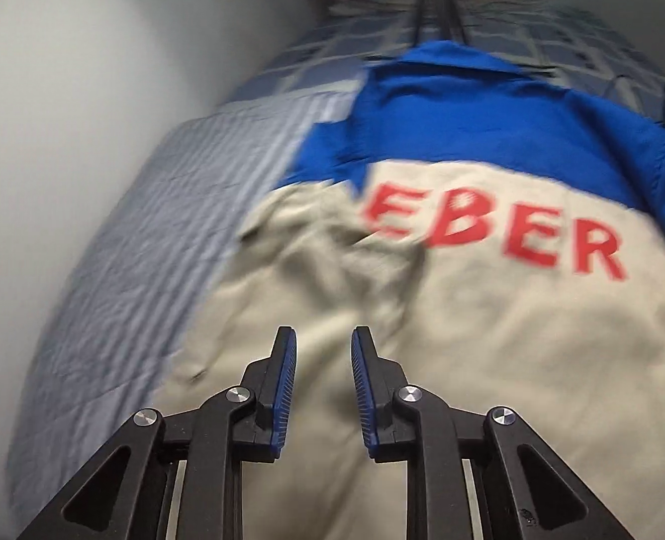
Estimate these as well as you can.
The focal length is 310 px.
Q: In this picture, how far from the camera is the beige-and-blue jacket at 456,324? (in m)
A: 0.165 m
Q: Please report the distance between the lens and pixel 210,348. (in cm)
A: 18.4 cm
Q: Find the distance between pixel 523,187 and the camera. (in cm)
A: 19.3 cm
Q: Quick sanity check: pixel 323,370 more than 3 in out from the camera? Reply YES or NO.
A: YES
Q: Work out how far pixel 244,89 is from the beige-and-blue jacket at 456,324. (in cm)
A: 55.0 cm
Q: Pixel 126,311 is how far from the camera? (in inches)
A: 10.0 in
